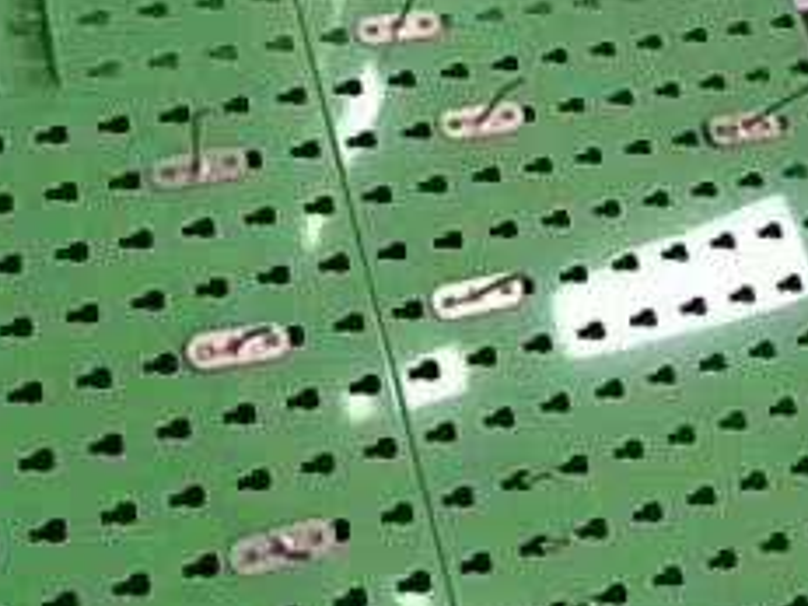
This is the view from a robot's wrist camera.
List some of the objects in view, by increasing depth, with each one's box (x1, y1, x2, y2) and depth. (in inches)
1. metal hook plate: [227, 518, 343, 574], 20.6 in
2. metal hook plate: [185, 322, 290, 371], 21.7 in
3. metal hook plate: [430, 273, 528, 322], 23.2 in
4. metal hook plate: [154, 147, 248, 189], 23.2 in
5. metal hook plate: [441, 102, 525, 140], 25.1 in
6. metal hook plate: [357, 11, 441, 46], 25.4 in
7. metal hook plate: [707, 112, 787, 147], 25.8 in

